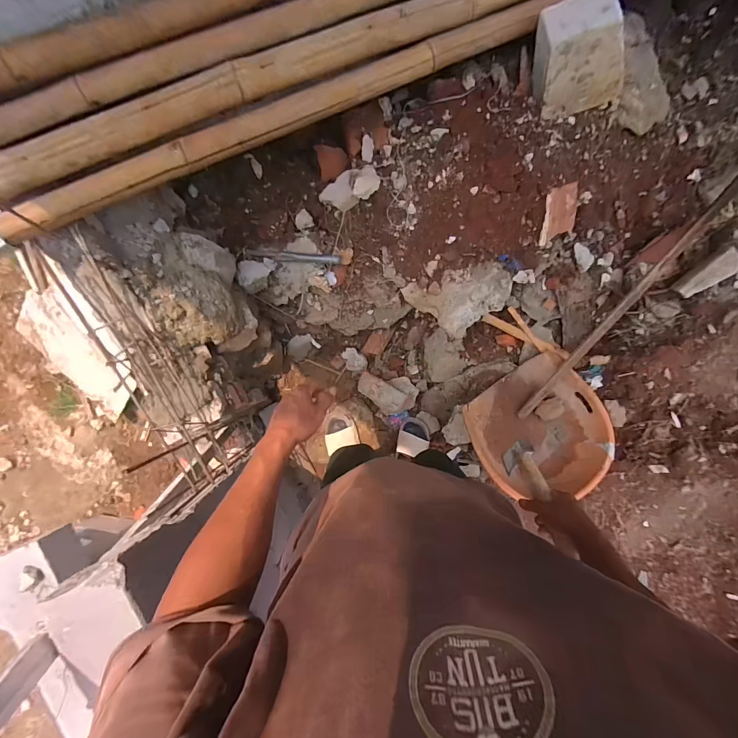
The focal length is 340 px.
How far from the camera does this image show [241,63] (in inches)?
24.93

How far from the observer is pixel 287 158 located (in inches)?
36.52

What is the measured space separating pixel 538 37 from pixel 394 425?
106.9cm

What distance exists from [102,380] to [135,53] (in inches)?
46.61

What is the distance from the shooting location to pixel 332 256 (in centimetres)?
95.4

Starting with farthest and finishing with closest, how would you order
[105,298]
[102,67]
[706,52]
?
1. [706,52]
2. [105,298]
3. [102,67]

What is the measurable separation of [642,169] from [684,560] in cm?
120.2

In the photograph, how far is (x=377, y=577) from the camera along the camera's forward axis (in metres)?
0.270

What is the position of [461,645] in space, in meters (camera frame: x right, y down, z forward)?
(0.057, 0.171, 0.213)

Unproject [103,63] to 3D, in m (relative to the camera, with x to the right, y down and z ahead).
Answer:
(-0.454, -0.522, 0.588)

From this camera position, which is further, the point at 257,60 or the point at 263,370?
the point at 263,370

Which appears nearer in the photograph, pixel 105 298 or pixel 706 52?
pixel 105 298

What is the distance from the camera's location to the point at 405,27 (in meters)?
0.685

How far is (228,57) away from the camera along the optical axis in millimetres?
635

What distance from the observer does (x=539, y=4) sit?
0.726m

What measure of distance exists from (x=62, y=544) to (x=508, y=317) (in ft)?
4.781

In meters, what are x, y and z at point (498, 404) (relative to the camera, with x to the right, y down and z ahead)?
(0.425, 0.117, 1.128)

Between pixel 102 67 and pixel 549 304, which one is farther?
pixel 549 304

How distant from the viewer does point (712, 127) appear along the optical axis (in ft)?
3.173

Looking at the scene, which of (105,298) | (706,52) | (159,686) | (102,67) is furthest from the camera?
(706,52)

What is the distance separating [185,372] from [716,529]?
1.636m

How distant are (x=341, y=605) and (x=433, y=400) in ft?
3.249

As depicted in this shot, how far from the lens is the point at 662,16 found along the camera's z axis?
0.952m
